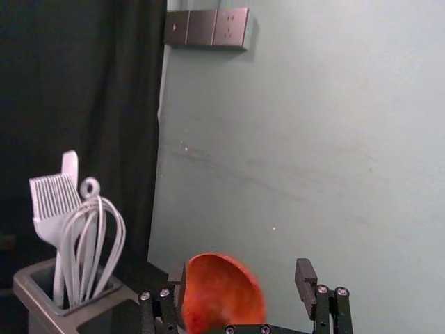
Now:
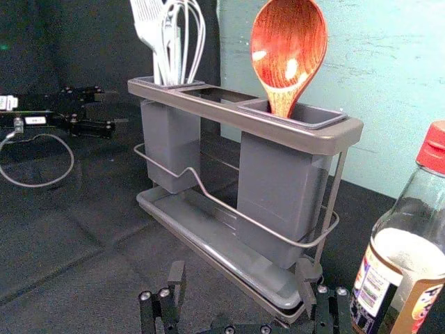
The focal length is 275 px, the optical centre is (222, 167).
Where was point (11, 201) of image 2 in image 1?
out of view
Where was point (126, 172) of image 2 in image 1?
out of view
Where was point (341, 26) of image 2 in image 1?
[275, 153]
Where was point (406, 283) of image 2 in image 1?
out of view
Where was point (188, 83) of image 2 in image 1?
[96, 296]
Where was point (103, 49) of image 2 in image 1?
[23, 142]
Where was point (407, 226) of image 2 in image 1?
out of view
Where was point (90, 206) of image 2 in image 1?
out of view
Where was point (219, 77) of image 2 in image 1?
[155, 175]
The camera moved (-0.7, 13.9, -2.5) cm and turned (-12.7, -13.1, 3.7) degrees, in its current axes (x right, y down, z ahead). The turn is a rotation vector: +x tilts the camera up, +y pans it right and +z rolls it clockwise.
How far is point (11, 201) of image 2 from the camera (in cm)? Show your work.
In image 1: out of view, so can't triangulate
Depth by eye ≈ 36.4 cm
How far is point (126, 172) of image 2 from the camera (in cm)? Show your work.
In image 1: out of view, so can't triangulate
Depth by eye ≈ 44.6 cm
